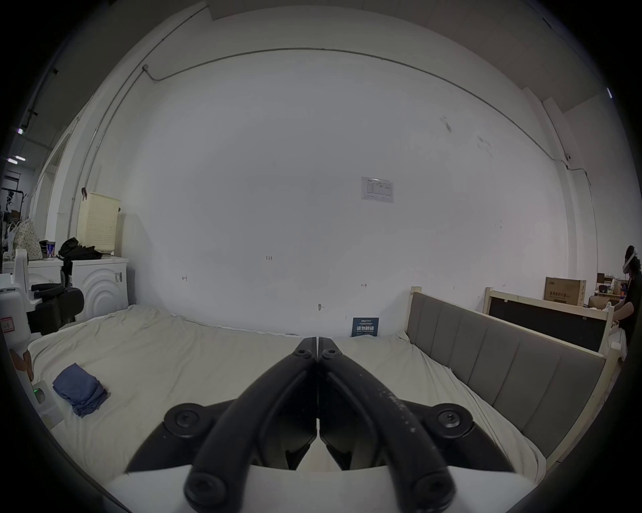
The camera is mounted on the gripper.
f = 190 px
1. Roughly how far is the spot at pixel 365,197 from the spot at pixel 309,199 in the actual scene? No need to be exact. Reply in plain English.
My estimate is 37 cm.
2. Distance from the spot at pixel 253,178 to the spot at pixel 476,281? No need to be exact. Reply in plain English.
Just about 188 cm.
3. Checking: how far is the spot at pixel 358,321 from the spot at pixel 330,168? No need to be exact. Reply in plain English.
Best guess: 103 cm.
4. Can you tell how far the spot at pixel 403,203 is from the camera? No need to be exact. Reply in plain English.
Close to 120 cm.
